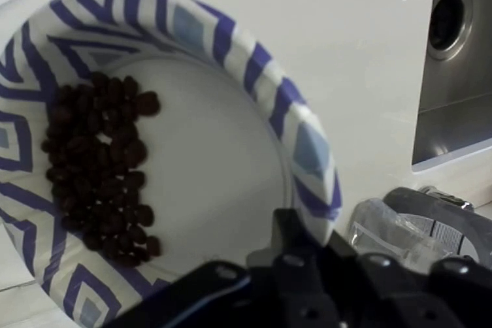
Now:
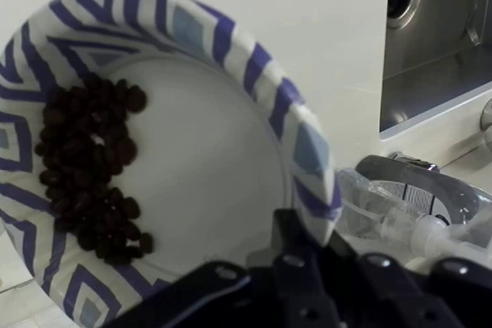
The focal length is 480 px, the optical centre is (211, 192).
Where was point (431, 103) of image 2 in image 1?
[473, 139]
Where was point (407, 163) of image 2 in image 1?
[438, 199]
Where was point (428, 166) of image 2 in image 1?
[462, 204]
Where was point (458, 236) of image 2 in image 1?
hidden
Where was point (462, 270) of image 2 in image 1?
on the gripper
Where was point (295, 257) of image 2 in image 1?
on the gripper
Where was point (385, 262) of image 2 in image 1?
on the gripper
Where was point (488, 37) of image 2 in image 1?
out of view
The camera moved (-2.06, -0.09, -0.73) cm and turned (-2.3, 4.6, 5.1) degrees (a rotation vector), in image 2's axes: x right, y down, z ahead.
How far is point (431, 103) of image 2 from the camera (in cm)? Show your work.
Match in image 1: (473, 139)
Lens distortion: small
With the camera's turn undone = (473, 139) rotated by (2.3, -4.6, -5.1) degrees = (420, 101)
Parallax in x = 420 - 431 = -11 px
Pixels from centre = 420 - 211 = 209 px
Depth = (focal length * move right - pixels from centre * move ahead) / parallax = (480 * (-2.06) - 209 * (-0.73)) / (-11) = (-988.8 - (-152.57)) / (-11) = -836.23 / (-11) = 76.0 cm
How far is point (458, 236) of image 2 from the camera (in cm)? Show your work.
Match in image 1: hidden, so can't triangulate
Estimated depth: about 47.7 cm
